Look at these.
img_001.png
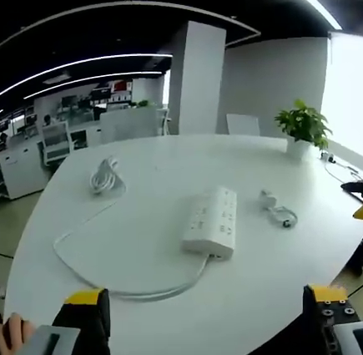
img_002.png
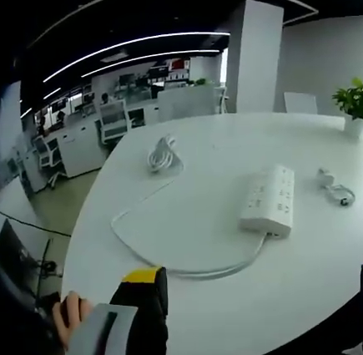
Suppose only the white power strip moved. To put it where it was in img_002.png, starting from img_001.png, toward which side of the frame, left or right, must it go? right
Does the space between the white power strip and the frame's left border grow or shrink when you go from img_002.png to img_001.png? shrink
